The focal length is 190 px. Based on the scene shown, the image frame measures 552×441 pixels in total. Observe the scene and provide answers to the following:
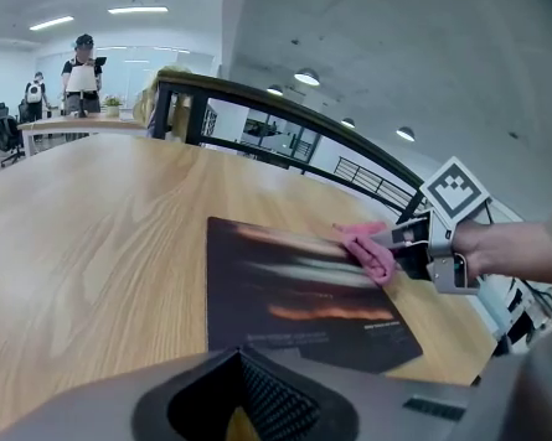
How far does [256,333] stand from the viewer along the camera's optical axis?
0.113m

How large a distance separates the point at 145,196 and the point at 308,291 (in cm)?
23.5

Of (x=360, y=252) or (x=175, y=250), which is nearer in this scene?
(x=175, y=250)

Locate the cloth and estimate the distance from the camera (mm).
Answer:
(370,250), 283 mm

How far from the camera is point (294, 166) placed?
91.1cm

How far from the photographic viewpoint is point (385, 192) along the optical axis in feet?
18.244

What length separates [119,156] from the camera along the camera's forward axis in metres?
0.318

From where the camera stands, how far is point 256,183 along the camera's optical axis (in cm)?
43.1

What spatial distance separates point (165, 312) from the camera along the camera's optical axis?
9.7 cm

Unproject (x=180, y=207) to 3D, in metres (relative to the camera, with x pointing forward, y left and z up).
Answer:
(0.221, 0.121, 0.020)

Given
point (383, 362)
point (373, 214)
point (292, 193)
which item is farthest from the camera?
point (373, 214)

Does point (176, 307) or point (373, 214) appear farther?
point (373, 214)

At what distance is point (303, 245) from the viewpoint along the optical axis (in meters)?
0.256

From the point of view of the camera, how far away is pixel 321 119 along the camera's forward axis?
2.643 feet

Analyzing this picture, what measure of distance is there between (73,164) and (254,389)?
0.443 m

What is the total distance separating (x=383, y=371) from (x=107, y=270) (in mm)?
244

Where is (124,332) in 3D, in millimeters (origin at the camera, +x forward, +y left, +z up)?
(73, 86, -64)

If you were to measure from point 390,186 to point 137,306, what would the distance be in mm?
6518
